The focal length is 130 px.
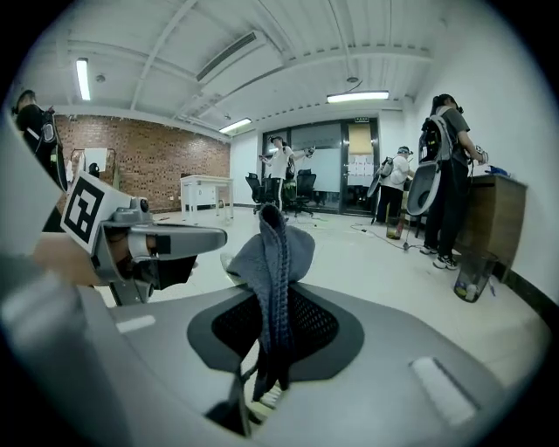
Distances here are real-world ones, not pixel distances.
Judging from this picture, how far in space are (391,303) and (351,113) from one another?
3.928 metres

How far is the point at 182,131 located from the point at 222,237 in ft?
15.491

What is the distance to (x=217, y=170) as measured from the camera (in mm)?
4171

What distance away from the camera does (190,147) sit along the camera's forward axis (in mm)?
3264

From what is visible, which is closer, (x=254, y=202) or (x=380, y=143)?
(x=380, y=143)

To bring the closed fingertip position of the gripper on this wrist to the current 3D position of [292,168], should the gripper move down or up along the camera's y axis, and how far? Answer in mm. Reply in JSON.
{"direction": "up", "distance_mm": 930}

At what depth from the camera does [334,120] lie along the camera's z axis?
9.771 feet

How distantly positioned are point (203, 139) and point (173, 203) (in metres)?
2.289

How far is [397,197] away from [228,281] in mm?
2666

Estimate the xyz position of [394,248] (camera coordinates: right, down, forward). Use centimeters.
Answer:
(112.2, 29.0, 104.7)

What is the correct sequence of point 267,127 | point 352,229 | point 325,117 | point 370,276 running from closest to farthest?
1. point 370,276
2. point 352,229
3. point 325,117
4. point 267,127

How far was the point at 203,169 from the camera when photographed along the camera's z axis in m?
3.737

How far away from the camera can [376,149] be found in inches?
100.77

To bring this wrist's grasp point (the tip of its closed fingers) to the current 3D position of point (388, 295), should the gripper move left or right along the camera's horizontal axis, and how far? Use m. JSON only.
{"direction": "right", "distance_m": 0.543}

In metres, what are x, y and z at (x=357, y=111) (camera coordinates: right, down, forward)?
(1.897, -2.644, 2.424)

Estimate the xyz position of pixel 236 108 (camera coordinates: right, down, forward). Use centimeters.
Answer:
(-116.6, -292.9, 280.7)

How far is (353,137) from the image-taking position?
9.226 ft

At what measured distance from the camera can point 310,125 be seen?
3322mm

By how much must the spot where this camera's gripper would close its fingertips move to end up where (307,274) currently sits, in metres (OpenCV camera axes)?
(0.164, 0.274, 0.627)

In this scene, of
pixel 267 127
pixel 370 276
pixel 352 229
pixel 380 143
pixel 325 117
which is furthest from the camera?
pixel 267 127

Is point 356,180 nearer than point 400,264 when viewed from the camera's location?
No

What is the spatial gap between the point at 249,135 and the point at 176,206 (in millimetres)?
3249

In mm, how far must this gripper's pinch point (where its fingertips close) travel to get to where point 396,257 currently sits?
1276

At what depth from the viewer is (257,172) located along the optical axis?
4.145 meters

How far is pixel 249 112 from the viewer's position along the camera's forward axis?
3061 mm

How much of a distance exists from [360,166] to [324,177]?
973 millimetres

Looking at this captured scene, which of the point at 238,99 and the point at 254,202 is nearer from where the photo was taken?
the point at 238,99
